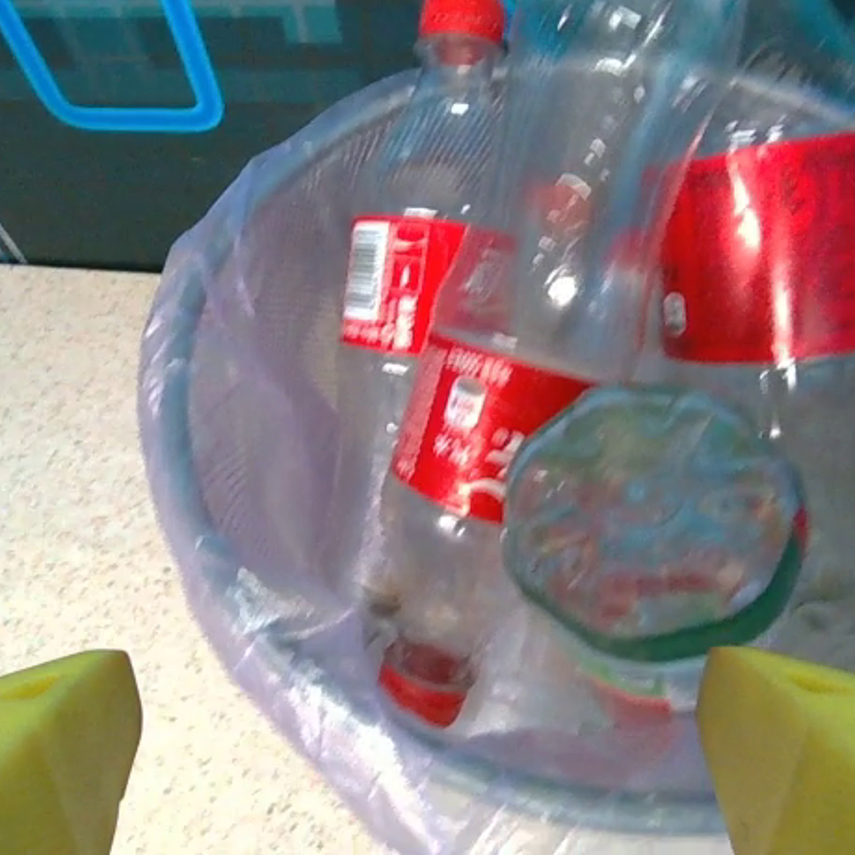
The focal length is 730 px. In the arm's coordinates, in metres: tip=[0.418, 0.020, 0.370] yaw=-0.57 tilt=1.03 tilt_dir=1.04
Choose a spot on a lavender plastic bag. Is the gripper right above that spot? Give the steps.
Lavender plastic bag: at (209, 521)
Spot straight below the gripper: (443, 767)
Offset right in the picture ≈ -0.058 m
Offset up in the picture ≈ 0.058 m
Picture right, in the arm's axes = (cos(yaw), sin(yaw)) = (cos(-0.57), sin(-0.57)) = (0.842, -0.540)
Picture up, in the arm's axes = (-sin(yaw), cos(yaw)) = (0.540, 0.842)
Move = offset right × picture right + offset up × picture up = -0.058 × (0.842, -0.540) + 0.058 × (0.540, 0.842) = (-0.018, 0.080) m
New position = tip + move = (0.418, 0.020) + (-0.018, 0.080) = (0.400, 0.100) m
Distance to move = √((-0.018)² + 0.080²) = 0.082 m
Lined up (within 0.02 m)? 0.082 ≥ 0.02, so no
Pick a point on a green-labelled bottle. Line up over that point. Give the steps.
Green-labelled bottle: at (655, 539)
Spot straight below the gripper: (443, 767)
Offset right in the picture ≈ 0.045 m
Offset up in the picture ≈ 0.036 m
Picture right, in the arm's axes = (cos(yaw), sin(yaw)) = (cos(-0.57), sin(-0.57)) = (0.842, -0.540)
Picture up, in the arm's axes = (-sin(yaw), cos(yaw)) = (0.540, 0.842)
Move = offset right × picture right + offset up × picture up = 0.045 × (0.842, -0.540) + 0.036 × (0.540, 0.842) = (0.057, 0.006) m
New position = tip + move = (0.418, 0.020) + (0.057, 0.006) = (0.475, 0.026) m
Distance to move = √(0.057² + 0.006²) = 0.057 m
Lined up to begin with (within 0.02 m)? 0.057 ≥ 0.02, so no
